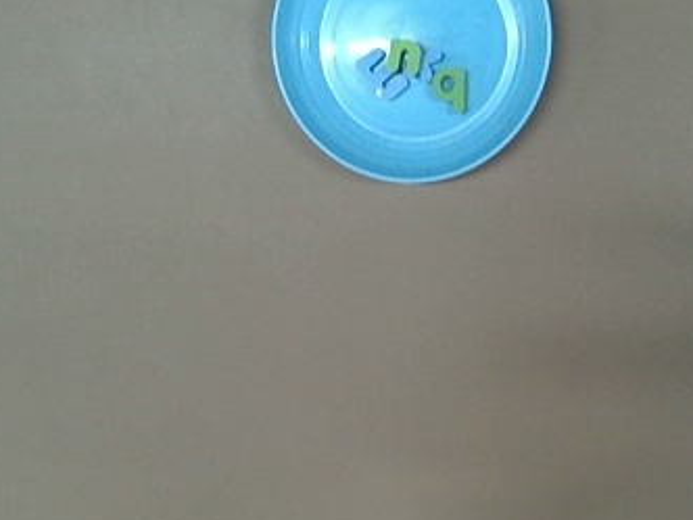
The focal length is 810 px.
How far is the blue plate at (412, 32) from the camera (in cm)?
57.6
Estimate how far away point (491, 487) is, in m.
0.662
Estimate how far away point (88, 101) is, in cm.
61.6
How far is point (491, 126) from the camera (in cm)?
58.9
